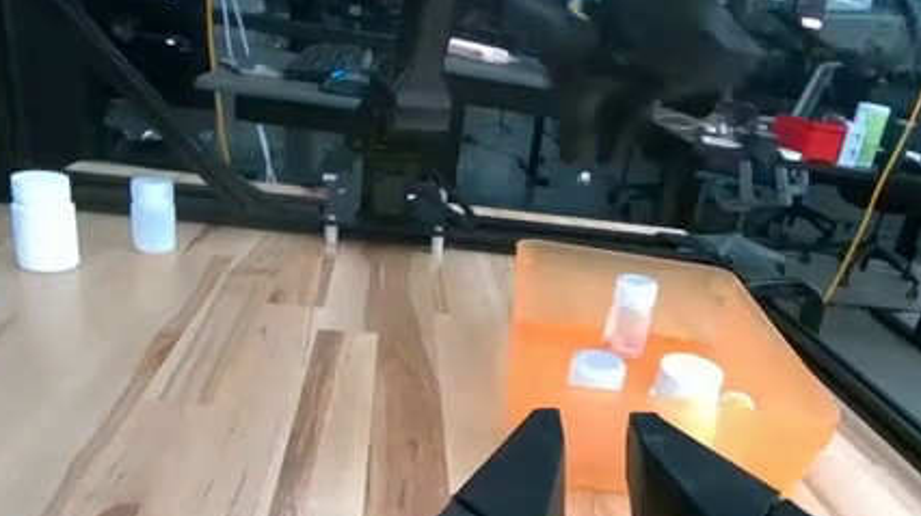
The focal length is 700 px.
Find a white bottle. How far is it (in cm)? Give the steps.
Location: (152, 186)
Edge pixels: (152, 175), (152, 251)
Size in pixels = 251 - 175 = 76 px
Actual size ≈ 6.6 cm
Distance from the camera = focal length · actual size / size in pixels = 700 · 6.6 / 76 = 60.8 cm
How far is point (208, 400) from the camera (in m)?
0.416
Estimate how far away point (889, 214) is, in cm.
329.0
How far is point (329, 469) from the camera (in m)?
0.375
